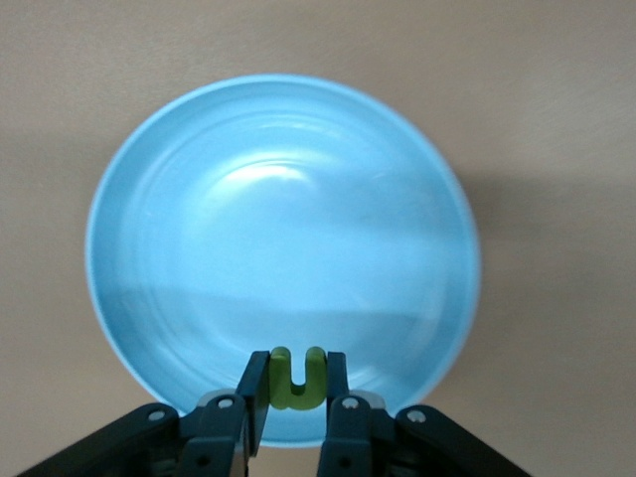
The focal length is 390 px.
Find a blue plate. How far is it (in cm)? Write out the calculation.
Location: (276, 211)
Edges: (86, 243), (476, 243)
Size in pixels = 476 − 86 = 390 px
Actual size ≈ 19.3 cm
Distance from the camera = focal length × actual size / size in pixels = 390 × 19.3 / 390 = 19.3 cm
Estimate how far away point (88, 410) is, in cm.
25.1
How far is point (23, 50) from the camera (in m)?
0.197
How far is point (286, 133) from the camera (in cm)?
19.5
